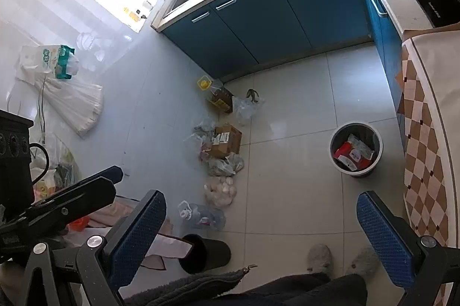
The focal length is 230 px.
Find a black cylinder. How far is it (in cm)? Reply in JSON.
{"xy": [209, 254], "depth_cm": 105.3}
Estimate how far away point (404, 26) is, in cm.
50.4
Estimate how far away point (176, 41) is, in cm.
142.1
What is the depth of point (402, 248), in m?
0.083
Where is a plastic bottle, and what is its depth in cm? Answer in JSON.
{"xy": [197, 215], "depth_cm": 113.8}
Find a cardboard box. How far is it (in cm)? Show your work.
Pixel: (228, 138)
Edges: (220, 158), (232, 126)
Span in the image = √((232 - 220)² + (158 - 126)²) = 34 px
Real span ≈ 22.0 cm
Depth = focal length · real span / span in the image = 230 · 22.0 / 34 = 148.8 cm
